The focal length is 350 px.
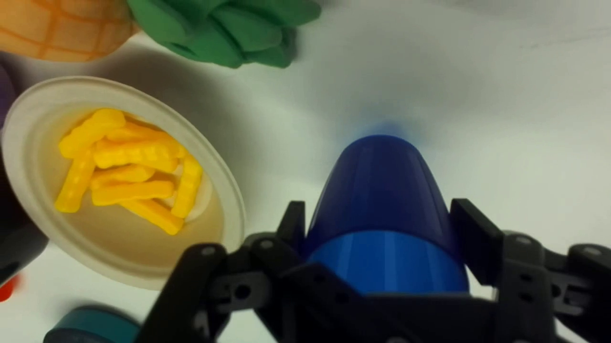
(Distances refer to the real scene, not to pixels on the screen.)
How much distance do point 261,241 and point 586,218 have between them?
21.1cm

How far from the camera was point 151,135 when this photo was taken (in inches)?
8.42

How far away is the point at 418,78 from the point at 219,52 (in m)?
0.104

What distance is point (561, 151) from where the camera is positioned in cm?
19.7

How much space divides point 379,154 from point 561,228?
0.467 feet

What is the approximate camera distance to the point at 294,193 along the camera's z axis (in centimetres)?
23.9

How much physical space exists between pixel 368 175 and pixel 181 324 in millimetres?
100

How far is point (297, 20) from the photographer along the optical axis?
0.160m

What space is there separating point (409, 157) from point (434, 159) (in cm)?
4.4

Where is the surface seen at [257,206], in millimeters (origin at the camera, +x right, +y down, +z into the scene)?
(-35, 24, 250)

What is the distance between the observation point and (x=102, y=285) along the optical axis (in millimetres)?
328

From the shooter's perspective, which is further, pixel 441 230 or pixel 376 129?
pixel 376 129

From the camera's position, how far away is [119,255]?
0.252 meters

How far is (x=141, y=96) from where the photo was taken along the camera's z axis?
17.8 cm

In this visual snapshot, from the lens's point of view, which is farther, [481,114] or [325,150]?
[325,150]

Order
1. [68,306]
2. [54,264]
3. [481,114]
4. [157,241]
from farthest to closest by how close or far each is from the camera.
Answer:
[68,306] → [54,264] → [157,241] → [481,114]

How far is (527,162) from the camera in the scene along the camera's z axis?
0.203 m

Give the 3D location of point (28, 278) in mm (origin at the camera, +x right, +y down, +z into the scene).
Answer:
(-272, 104, 343)

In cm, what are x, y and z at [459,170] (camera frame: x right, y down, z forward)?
(9.3, -0.1, 21.2)

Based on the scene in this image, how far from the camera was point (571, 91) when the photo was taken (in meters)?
0.181

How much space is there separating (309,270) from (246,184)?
151 millimetres

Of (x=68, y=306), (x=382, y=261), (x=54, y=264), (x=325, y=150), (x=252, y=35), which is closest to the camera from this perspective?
(x=382, y=261)

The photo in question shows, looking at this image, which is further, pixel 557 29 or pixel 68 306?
pixel 68 306
